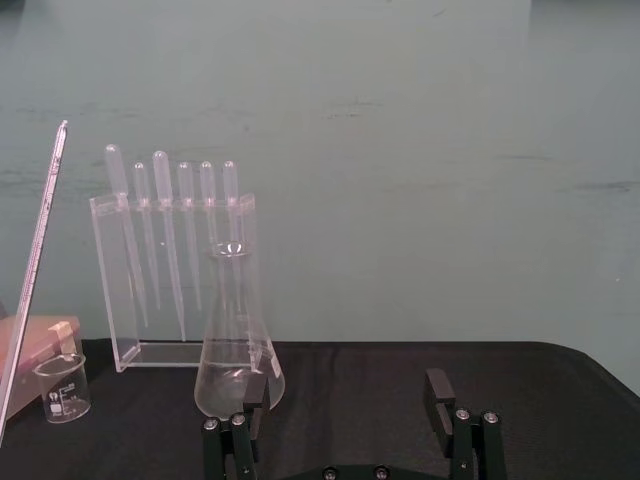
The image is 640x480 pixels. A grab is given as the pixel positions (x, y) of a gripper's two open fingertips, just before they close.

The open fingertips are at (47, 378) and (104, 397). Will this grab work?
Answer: Yes

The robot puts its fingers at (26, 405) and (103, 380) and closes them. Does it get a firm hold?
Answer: Yes

